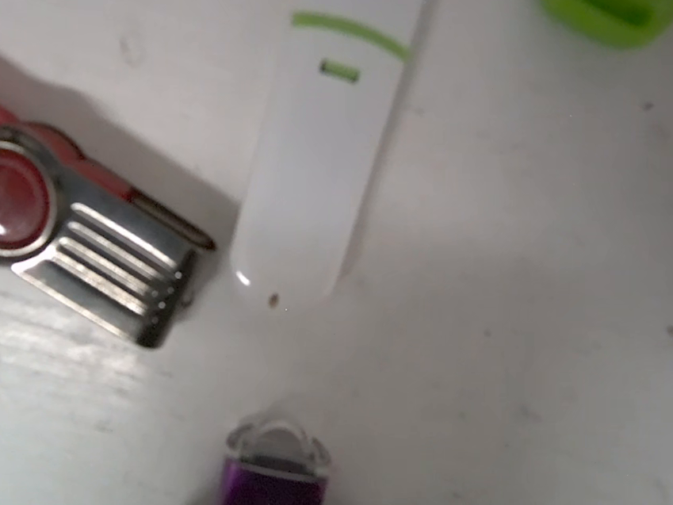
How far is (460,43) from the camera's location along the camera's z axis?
0.078m

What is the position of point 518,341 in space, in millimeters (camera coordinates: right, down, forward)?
(28, 13, 89)

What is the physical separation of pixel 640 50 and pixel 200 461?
0.284ft

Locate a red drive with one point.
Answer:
(4, 184)

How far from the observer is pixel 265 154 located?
76 mm

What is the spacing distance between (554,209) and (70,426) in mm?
82

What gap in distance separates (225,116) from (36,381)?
50 mm

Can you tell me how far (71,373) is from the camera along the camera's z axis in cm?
8.0

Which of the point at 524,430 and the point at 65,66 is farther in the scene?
the point at 524,430

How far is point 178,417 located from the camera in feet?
0.276

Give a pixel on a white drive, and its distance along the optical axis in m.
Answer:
[342,100], 0.076 m

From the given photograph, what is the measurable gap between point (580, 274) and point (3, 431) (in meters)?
0.095

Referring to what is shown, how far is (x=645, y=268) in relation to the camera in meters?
0.089

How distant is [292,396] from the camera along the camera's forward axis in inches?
3.38

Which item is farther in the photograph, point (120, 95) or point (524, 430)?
point (524, 430)

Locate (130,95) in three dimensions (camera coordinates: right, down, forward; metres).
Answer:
(-0.029, -0.021, 0.072)

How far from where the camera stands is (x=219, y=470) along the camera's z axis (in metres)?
0.087

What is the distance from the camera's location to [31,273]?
68mm
